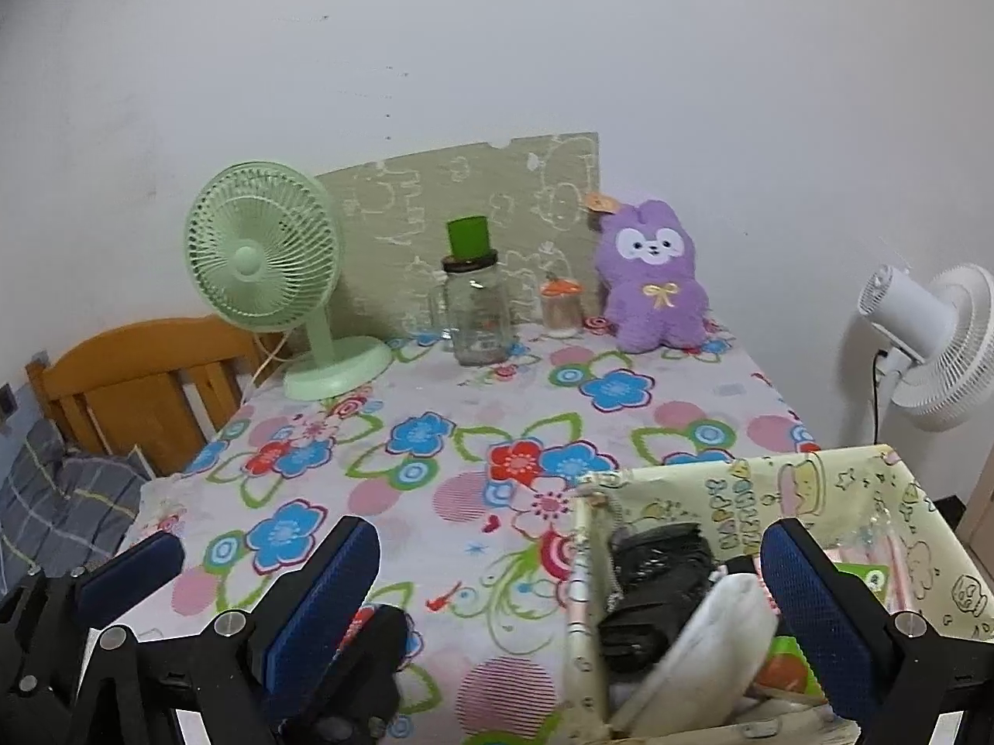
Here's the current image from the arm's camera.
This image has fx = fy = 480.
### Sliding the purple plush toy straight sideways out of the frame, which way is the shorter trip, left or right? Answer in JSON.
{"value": "right"}

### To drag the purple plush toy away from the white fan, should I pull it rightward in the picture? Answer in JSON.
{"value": "no"}

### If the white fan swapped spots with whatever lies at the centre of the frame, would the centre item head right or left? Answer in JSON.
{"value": "right"}

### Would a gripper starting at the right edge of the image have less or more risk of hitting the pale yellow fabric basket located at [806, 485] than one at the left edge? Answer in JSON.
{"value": "more"}

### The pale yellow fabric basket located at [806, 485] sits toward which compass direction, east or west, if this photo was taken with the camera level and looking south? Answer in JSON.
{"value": "west"}

